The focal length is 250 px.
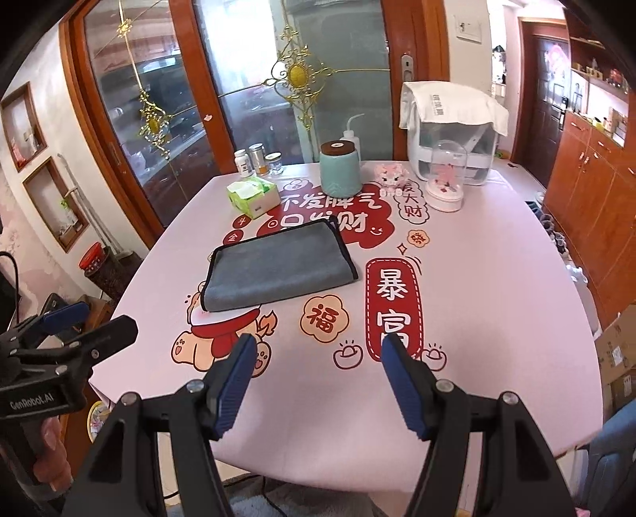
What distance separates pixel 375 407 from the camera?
29.5cm

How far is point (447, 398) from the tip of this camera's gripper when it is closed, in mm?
75

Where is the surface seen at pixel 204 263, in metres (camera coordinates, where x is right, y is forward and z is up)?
(-0.277, 0.541, 0.024)

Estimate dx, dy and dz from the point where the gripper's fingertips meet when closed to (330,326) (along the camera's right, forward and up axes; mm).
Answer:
(18, 260, -50)

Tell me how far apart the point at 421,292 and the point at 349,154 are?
0.37 metres

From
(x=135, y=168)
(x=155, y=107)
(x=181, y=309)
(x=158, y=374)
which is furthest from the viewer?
(x=135, y=168)

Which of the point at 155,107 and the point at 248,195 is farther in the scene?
the point at 155,107

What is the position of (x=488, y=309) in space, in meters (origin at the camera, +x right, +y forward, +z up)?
(0.304, 0.355, -0.064)

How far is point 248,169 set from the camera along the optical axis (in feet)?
2.65

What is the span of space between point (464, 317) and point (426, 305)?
0.07 m

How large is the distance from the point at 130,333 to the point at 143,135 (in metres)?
1.22

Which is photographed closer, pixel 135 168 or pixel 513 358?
pixel 513 358

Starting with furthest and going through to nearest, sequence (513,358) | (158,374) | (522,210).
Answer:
(522,210)
(158,374)
(513,358)

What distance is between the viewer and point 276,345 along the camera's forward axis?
0.38 m

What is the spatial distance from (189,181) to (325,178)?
82.4 centimetres

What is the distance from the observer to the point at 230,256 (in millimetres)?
527

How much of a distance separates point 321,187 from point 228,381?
668 mm

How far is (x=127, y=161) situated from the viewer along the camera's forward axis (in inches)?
35.27

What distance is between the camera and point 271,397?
0.32 metres

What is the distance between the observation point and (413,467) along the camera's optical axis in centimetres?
22.6

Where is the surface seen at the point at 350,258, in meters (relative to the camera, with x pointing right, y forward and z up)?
(0.059, 0.454, 0.028)

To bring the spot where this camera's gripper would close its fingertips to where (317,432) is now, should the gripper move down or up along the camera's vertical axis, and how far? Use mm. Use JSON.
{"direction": "down", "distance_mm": 181}

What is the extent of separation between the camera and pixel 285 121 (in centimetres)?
74.2

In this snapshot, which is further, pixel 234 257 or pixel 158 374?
pixel 234 257

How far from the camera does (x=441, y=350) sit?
330mm

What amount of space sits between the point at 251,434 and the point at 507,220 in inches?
28.83

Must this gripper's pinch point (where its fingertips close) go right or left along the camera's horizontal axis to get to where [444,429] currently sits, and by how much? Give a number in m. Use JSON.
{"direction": "right", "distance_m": 0.038}
